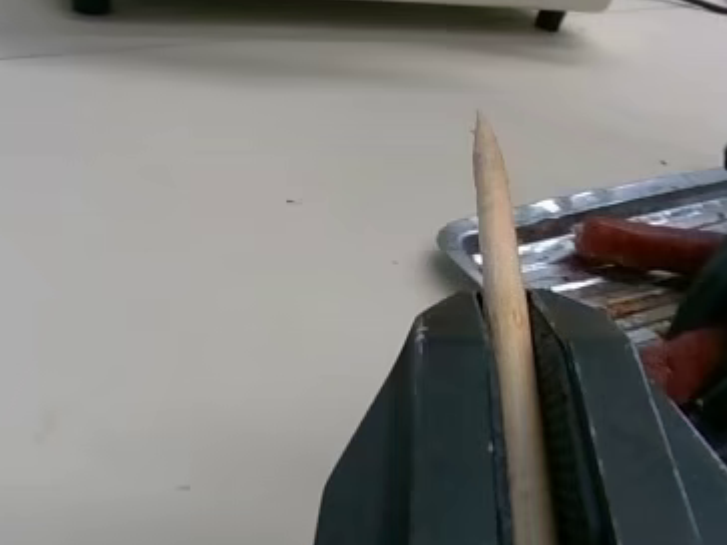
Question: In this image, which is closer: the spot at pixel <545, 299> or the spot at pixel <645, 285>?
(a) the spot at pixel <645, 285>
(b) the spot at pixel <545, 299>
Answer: (b)

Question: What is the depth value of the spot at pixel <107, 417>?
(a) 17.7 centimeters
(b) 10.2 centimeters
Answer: (a)

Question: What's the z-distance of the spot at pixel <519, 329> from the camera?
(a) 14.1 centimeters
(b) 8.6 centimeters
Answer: (b)

